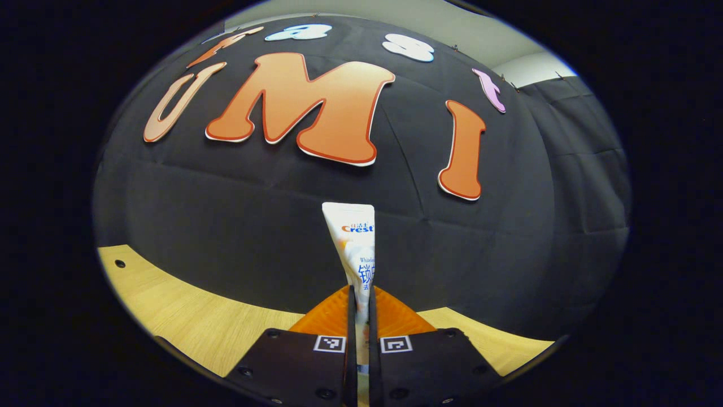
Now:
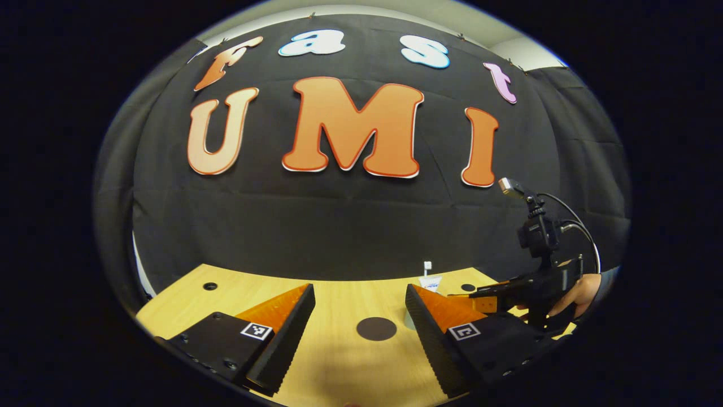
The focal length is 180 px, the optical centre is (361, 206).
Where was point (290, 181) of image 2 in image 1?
[210, 153]
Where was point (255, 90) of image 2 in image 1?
[223, 64]
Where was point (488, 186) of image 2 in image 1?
[473, 199]
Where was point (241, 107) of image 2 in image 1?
[203, 78]
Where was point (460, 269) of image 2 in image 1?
[430, 309]
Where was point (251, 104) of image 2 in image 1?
[213, 75]
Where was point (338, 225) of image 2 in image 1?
[244, 223]
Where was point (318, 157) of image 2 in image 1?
[244, 125]
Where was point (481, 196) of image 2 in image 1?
[464, 212]
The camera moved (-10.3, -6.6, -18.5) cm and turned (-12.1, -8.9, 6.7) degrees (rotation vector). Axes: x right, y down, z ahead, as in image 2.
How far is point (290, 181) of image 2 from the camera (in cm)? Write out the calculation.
Match in image 1: (210, 153)
Lens distortion: too large to triangulate
Estimated depth ≈ 45.8 cm
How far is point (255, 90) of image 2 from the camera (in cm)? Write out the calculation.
Match in image 1: (223, 64)
Lens distortion: too large to triangulate
Estimated depth ≈ 37.7 cm
